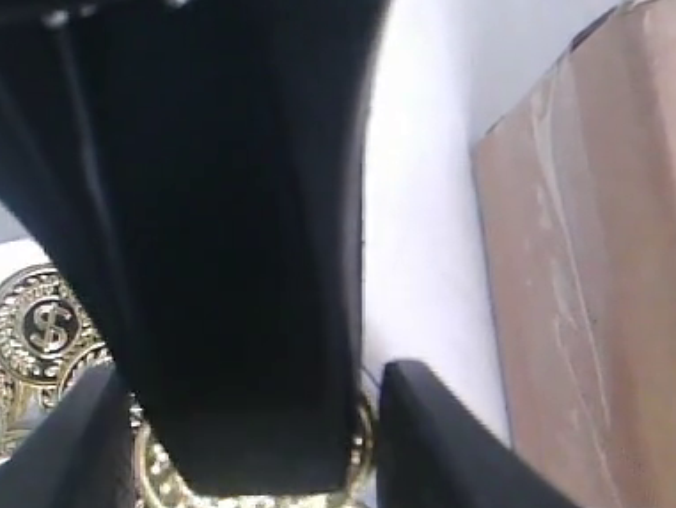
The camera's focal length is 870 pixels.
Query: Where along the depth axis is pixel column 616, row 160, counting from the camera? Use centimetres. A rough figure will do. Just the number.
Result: 21
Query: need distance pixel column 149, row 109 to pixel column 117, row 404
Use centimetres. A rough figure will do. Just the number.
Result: 4
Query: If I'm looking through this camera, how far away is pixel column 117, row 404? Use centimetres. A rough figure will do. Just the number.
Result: 10
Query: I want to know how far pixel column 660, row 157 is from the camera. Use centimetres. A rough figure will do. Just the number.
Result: 20
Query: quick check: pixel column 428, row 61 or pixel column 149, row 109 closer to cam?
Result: pixel column 149, row 109
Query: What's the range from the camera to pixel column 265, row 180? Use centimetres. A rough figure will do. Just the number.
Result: 8
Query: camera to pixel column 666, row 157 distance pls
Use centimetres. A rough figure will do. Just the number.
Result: 20
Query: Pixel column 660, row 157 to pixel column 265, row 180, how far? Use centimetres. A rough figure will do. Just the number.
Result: 14
